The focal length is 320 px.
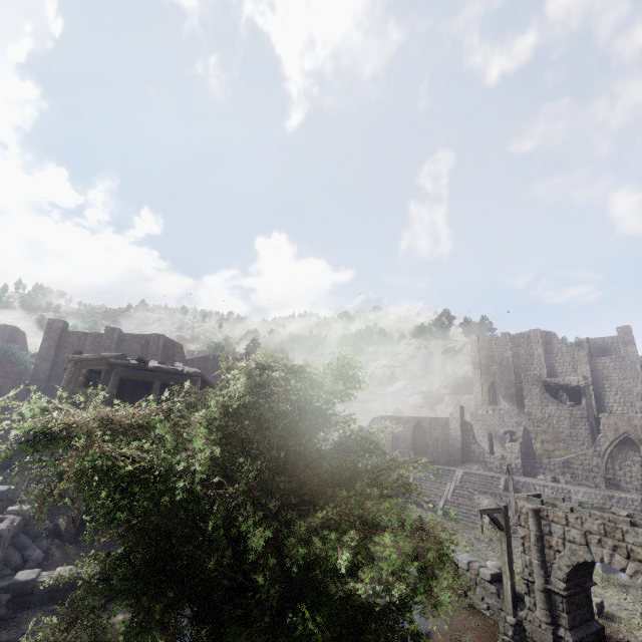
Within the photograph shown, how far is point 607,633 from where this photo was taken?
13.3m

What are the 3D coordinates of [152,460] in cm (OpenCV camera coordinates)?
(-210, 175, 400)

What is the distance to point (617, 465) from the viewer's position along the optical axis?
26109 mm

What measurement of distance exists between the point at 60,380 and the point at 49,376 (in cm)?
102

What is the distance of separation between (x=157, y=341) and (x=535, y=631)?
34.0 metres

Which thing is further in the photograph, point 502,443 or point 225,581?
point 502,443

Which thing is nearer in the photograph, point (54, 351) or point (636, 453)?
point (636, 453)

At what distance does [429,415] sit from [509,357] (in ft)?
94.7

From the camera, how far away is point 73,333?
104 ft

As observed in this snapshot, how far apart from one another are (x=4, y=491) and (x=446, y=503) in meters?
29.0

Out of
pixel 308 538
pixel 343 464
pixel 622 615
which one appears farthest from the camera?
pixel 622 615

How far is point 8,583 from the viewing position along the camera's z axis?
438 inches

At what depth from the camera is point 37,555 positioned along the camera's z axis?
13469mm

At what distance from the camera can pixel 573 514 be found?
12430 mm

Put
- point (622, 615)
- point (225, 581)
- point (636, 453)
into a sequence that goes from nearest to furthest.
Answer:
point (225, 581), point (622, 615), point (636, 453)

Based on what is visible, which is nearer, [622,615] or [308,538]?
[308,538]

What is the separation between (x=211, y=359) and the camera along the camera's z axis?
4275cm

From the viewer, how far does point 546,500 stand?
13.5 meters

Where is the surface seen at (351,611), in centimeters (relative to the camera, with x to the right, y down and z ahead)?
(38, 361, 399)

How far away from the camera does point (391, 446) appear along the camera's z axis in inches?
1585

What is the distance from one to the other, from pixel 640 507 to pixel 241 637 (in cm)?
3050

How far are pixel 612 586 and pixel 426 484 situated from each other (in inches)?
565

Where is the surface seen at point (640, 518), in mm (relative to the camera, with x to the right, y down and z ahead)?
(12060, 7441, 12117)
